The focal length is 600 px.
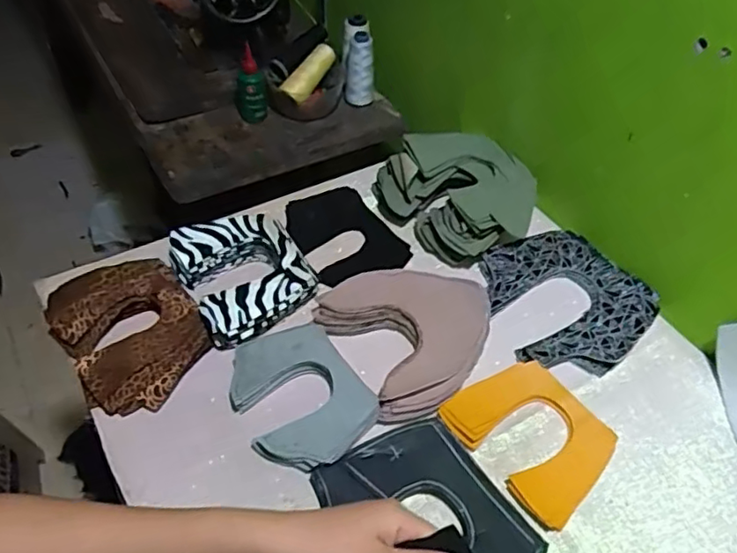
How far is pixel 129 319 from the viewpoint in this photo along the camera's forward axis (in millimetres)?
671

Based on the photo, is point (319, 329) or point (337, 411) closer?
point (337, 411)

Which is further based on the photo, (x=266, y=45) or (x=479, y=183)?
(x=266, y=45)

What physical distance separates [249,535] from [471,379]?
339 mm

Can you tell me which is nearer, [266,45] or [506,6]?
[506,6]

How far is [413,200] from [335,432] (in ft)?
1.082

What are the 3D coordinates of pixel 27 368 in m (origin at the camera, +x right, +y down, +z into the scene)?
(-0.884, 0.239, 1.569)

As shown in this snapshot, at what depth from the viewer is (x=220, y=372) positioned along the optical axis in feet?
2.100

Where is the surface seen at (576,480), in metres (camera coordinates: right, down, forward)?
(0.196, 0.192, 0.567)

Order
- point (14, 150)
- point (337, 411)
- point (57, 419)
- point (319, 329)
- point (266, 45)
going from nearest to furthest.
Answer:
1. point (337, 411)
2. point (319, 329)
3. point (266, 45)
4. point (57, 419)
5. point (14, 150)

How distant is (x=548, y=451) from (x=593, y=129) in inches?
13.92

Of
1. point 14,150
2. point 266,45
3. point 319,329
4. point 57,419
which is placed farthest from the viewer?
point 14,150

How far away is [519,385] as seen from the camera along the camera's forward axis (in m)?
0.632

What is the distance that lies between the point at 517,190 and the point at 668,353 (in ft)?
0.866

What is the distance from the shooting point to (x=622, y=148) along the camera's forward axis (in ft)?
2.205

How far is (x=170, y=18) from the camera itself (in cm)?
110.9

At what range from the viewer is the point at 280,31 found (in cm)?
99.8

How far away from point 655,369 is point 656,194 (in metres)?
0.199

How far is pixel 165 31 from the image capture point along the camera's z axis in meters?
1.069

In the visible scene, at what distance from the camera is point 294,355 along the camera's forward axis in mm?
631

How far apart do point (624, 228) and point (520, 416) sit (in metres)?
0.279

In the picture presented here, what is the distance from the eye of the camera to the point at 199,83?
103.6 centimetres

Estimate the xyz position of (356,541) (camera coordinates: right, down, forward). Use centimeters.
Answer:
(-0.7, 15.6, 35.6)
